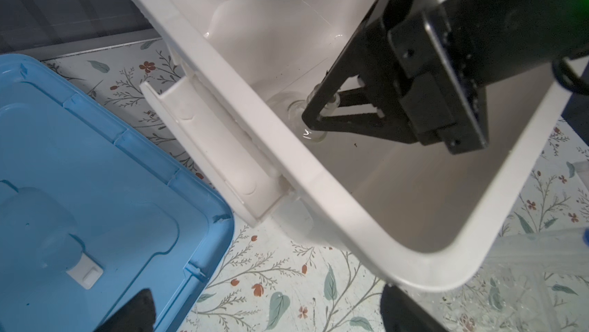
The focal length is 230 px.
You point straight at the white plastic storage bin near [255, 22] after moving zero inches left and four inches up.
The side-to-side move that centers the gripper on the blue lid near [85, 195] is seven inches left.
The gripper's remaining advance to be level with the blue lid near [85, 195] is six inches.
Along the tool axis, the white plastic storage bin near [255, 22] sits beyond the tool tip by nine inches.
